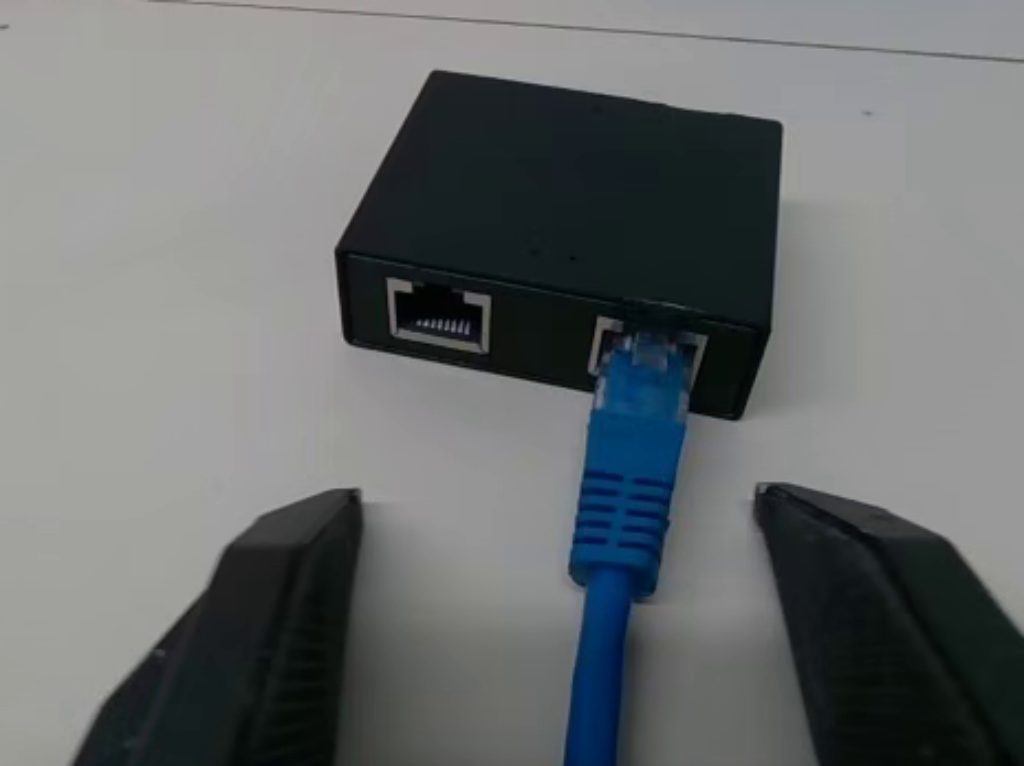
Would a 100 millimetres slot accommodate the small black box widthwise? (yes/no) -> yes
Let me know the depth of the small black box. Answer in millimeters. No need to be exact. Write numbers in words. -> one hundred nineteen millimetres
